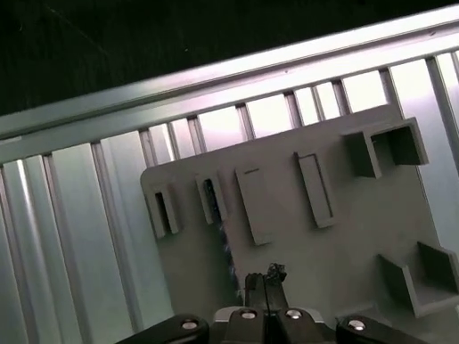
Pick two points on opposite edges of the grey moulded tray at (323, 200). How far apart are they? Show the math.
Actual size ≈ 20.8 cm
Edges: (169, 290), (432, 222)
Apparent size = sqrt((432 - 169)^2 + (290 - 222)^2) = 272 px
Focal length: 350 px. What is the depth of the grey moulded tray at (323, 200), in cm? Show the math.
Depth = focal length * actual size / apparent size = 350 * 20.8 / 272 = 26.8 cm
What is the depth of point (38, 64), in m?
1.08
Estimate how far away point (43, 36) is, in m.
1.09
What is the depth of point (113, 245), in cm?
27.0
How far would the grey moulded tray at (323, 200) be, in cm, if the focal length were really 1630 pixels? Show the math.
Depth = focal length * actual size / apparent size = 1630 * 20.8 / 272 = 124.6 cm
